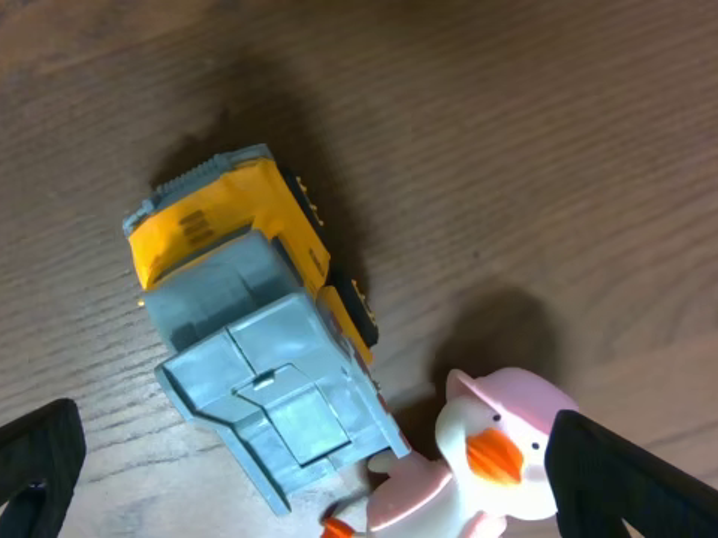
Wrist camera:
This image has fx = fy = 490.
Q: Pixel <208, 407> to pixel <105, 23>, how far?
A. 0.136m B. 0.077m
A: A
Q: Give me the direct distance from pixel <555, 93> to pixel <391, 154>.
A. 0.015m B. 0.066m C. 0.007m D. 0.031m
A: B
Q: For this image, determine the depth of pixel <72, 359>.
A. 0.117m B. 0.072m C. 0.191m
A: C
Q: Tell me the distance from the camera to pixel <208, 407>.
A. 0.124m B. 0.202m
A: A
Q: Check whether pixel <30, 511> lies at a greater depth than pixel <391, 154>.
A. No B. Yes
A: A
Q: How far away from the viewer does pixel <105, 23> sit?
A. 0.159m B. 0.273m
A: A
Q: Need depth of pixel <238, 88> from the camera.
A. 0.284m B. 0.172m
A: B
